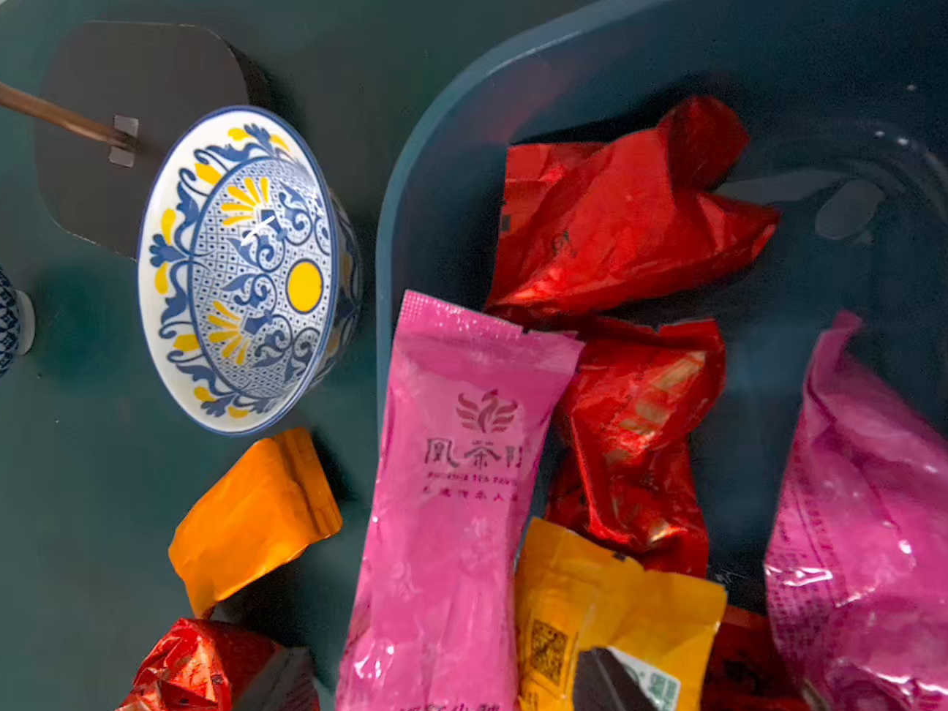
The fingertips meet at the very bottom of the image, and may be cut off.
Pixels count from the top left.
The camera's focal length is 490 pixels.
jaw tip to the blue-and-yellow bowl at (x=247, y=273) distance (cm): 20.2
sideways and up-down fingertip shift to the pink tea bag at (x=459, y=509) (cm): 1.1 to the right and 0.6 up
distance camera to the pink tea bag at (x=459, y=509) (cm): 13.3
